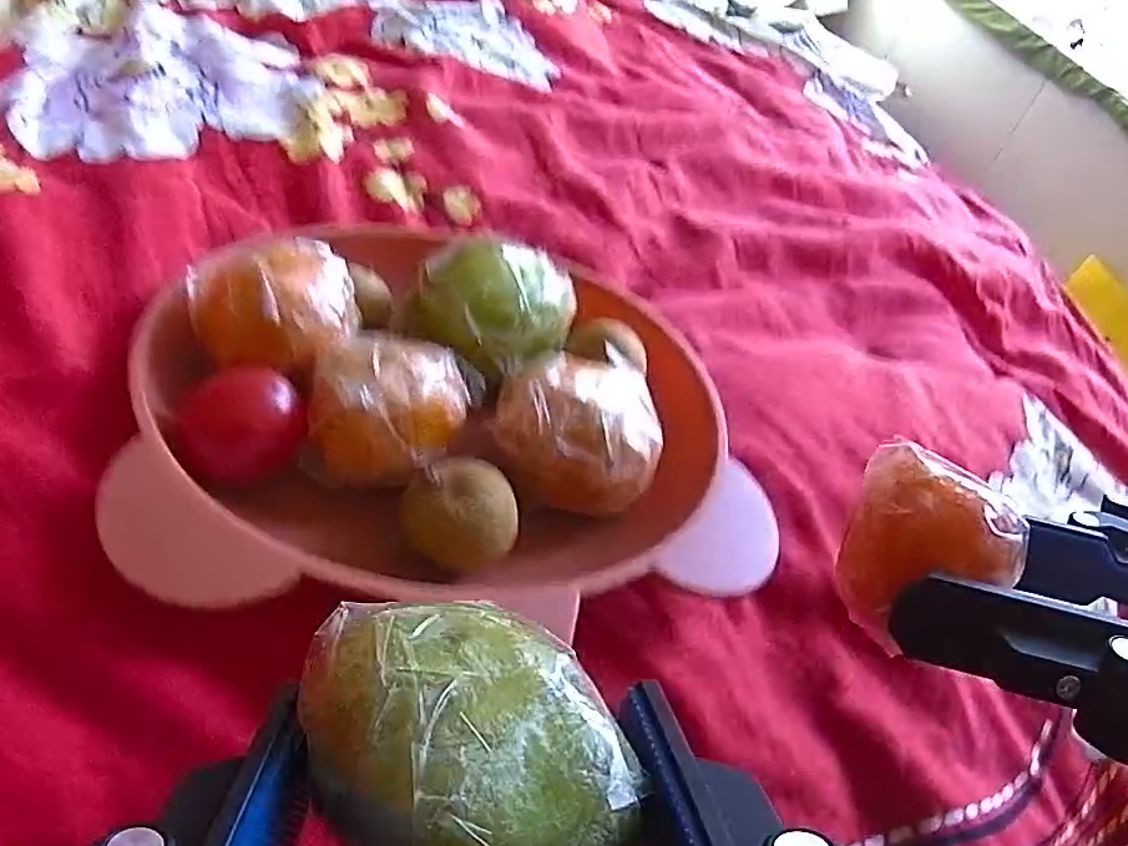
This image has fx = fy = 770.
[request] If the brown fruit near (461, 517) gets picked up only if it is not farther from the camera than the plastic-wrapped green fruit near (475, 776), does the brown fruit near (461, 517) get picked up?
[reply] no
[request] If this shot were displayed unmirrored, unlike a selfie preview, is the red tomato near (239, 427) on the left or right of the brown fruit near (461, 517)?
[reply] left
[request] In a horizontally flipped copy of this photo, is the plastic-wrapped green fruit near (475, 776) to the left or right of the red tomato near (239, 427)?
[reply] left
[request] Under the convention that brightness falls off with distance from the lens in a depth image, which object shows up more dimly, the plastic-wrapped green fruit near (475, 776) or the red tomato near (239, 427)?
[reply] the red tomato
